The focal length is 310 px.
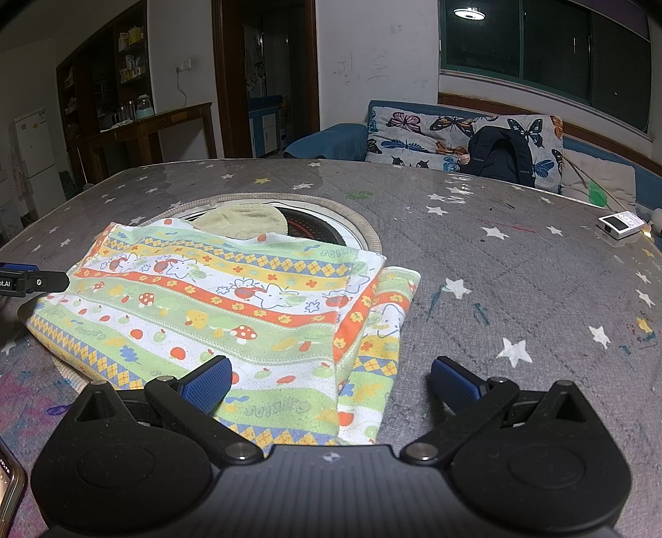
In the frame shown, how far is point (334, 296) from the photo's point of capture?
0.189 metres

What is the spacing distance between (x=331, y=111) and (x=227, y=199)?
5.755 ft

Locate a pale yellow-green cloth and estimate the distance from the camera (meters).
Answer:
(244, 219), 0.314 meters

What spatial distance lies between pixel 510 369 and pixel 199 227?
0.314m

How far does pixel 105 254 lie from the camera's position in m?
0.231

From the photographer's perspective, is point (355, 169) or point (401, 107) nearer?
point (355, 169)

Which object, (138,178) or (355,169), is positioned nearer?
(355,169)

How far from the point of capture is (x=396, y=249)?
26.0 cm

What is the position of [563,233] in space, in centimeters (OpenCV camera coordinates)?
(28.3, -6.4, 29.5)

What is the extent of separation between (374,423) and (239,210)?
0.945 ft

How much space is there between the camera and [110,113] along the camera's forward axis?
2.415 metres

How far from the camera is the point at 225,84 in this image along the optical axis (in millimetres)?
1827

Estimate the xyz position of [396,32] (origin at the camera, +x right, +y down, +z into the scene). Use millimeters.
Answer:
(376, -1518, 1337)

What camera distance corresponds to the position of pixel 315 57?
1.564 meters

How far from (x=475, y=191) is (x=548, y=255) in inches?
6.62

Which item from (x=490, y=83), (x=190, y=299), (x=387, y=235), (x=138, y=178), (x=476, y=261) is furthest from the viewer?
(x=490, y=83)

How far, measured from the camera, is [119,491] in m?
0.036

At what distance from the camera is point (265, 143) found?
2880 millimetres

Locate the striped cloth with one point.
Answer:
[232, 306]
